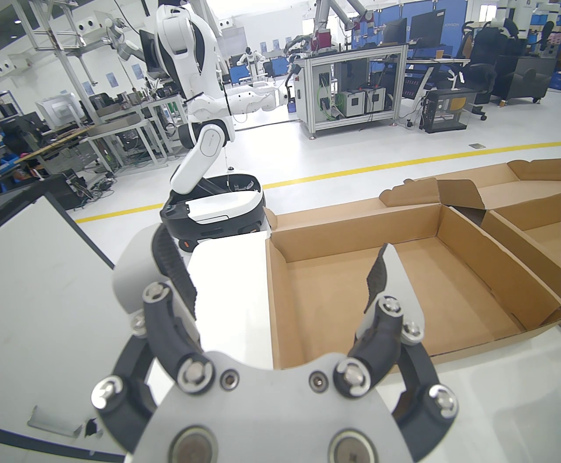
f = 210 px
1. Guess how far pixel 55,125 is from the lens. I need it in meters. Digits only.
2.76
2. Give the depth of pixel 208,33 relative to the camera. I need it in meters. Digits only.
0.93
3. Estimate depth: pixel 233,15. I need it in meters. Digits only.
4.05
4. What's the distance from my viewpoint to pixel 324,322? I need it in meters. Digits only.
0.30
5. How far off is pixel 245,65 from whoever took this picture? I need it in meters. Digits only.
4.37
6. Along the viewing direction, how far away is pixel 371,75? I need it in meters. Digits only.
3.11
